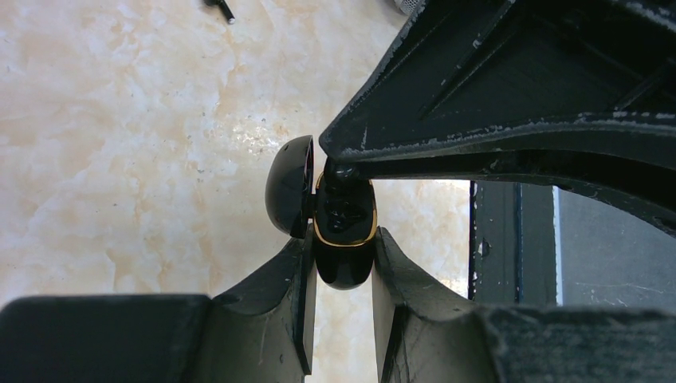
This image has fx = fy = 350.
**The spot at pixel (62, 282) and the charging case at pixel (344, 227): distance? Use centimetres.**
about 21.6 cm

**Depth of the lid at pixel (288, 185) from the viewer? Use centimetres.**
about 11.3 cm

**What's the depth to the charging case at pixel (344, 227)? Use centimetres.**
about 11.7 cm

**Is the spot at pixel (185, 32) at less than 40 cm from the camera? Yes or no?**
yes

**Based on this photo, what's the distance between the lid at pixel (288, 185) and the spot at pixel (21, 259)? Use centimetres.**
about 21.7 cm

